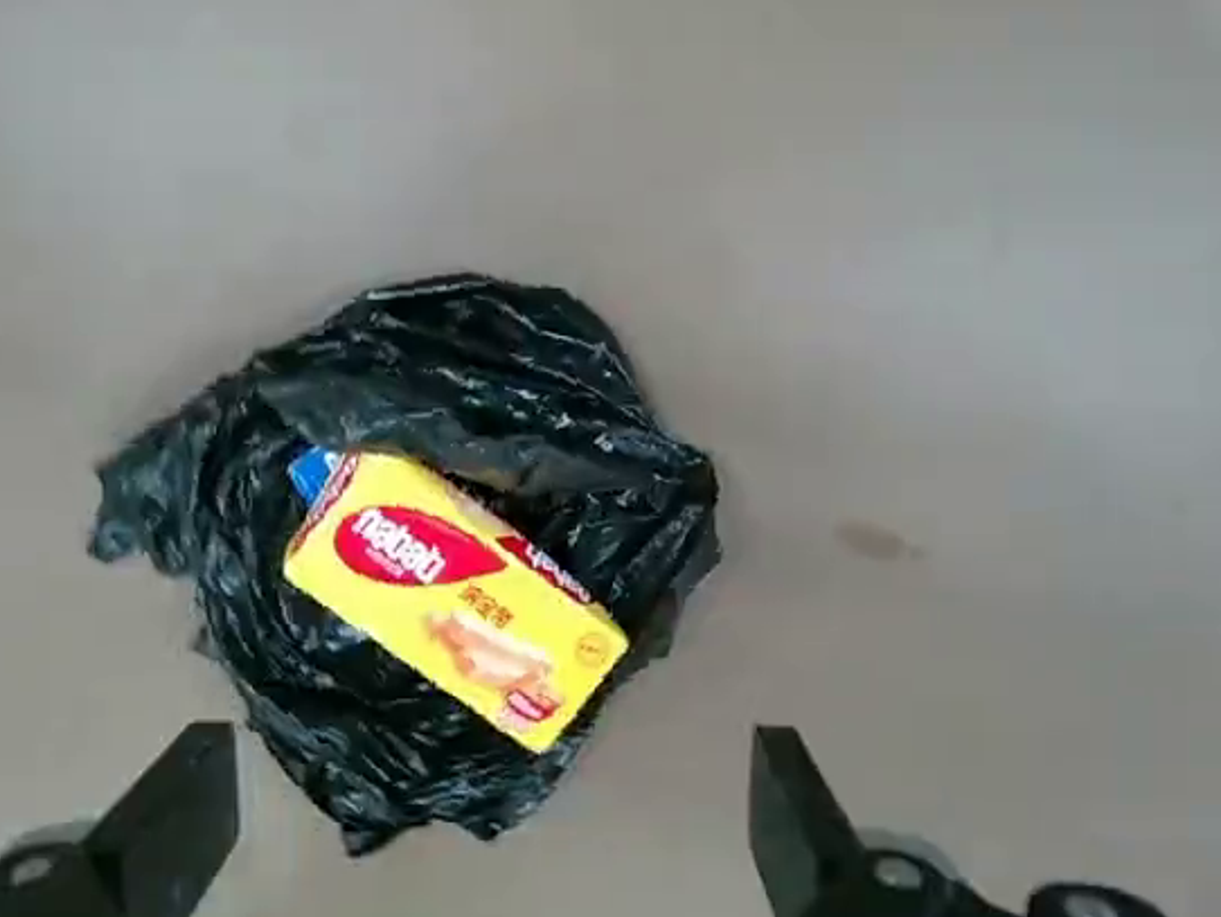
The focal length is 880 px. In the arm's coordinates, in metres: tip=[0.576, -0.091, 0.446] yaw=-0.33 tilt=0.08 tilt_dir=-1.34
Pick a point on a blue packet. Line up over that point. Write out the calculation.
Blue packet: at (309, 469)
Where the gripper would land: (513, 435)
Error right in the picture ≈ -0.127 m
Error up in the picture ≈ -0.033 m
Picture right, in the arm's axes = (cos(yaw), sin(yaw)) = (cos(-0.33), sin(-0.33)) = (0.946, -0.324)
Picture up, in the arm's axes = (-sin(yaw), cos(yaw)) = (0.324, 0.946)
Move = error right × picture right + error up × picture up = -0.127 × (0.946, -0.324) + (-0.033) × (0.324, 0.946) = (-0.131, 0.010) m
Target = tip + move = (0.576, -0.091) + (-0.131, 0.010) = (0.445, -0.081) m
Length of the move = √((-0.131)² + 0.010²) = 0.131 m
Lined up before moving (within 0.02 m)? 0.131 ≥ 0.02, so no
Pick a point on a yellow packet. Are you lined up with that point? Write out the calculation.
Yellow packet: at (462, 604)
Where the gripper would land: (513, 435)
Error right in the picture ≈ -0.032 m
Error up in the picture ≈ -0.113 m
Picture right, in the arm's axes = (cos(yaw), sin(yaw)) = (cos(-0.33), sin(-0.33)) = (0.946, -0.324)
Picture up, in the arm's axes = (-sin(yaw), cos(yaw)) = (0.324, 0.946)
Move = error right × picture right + error up × picture up = -0.032 × (0.946, -0.324) + (-0.113) × (0.324, 0.946) = (-0.067, -0.097) m
Target = tip + move = (0.576, -0.091) + (-0.067, -0.097) = (0.509, -0.188) m
Length of the move = √((-0.067)² + (-0.097)²) = 0.118 m
Lined up (within 0.02 m)? 0.118 ≥ 0.02, so no
